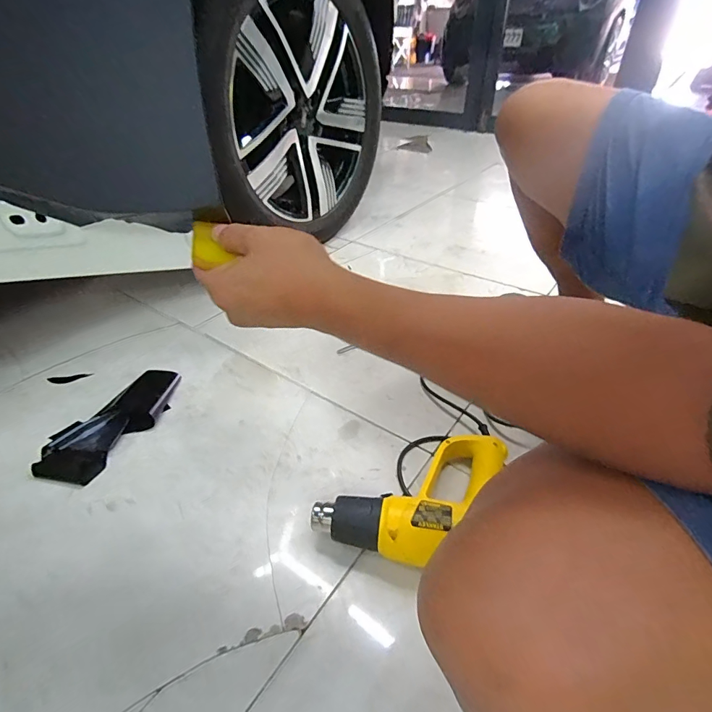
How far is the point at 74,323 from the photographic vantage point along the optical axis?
3.006 ft

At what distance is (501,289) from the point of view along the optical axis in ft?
3.39

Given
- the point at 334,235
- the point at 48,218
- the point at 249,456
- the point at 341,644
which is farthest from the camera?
the point at 334,235

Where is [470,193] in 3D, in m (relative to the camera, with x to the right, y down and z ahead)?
(0.481, -0.682, 1.722)

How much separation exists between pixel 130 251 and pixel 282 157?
784 mm

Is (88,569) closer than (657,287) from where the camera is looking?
No

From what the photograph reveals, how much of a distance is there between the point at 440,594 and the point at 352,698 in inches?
10.73

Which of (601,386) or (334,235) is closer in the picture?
(601,386)

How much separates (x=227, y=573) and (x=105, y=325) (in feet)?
2.19

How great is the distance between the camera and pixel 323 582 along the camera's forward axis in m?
0.49

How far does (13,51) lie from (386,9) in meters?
1.14

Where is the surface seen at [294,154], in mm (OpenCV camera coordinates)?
(-162, -535, 1089)

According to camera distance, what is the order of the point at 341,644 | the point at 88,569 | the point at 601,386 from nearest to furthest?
the point at 601,386 → the point at 341,644 → the point at 88,569

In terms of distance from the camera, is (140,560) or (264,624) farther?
(140,560)

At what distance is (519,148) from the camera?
0.56m

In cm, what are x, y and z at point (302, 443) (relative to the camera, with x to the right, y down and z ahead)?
(-8.6, 14.1, 66.2)

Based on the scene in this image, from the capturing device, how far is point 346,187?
1273 mm

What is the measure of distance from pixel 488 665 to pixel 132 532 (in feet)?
1.65

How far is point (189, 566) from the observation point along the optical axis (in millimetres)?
509

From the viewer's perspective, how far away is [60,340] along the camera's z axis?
0.88 m

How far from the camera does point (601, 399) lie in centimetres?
22.0

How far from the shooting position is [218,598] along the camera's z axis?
1.580 feet

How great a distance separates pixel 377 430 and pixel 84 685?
45.6 cm
